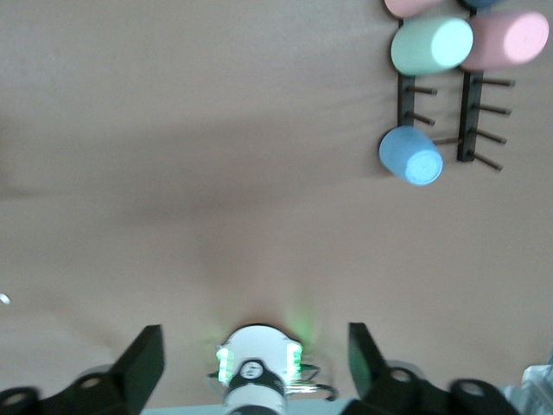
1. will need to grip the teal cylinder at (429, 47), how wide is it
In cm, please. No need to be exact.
approx. 7 cm
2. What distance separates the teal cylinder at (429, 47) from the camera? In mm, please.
approx. 419 mm
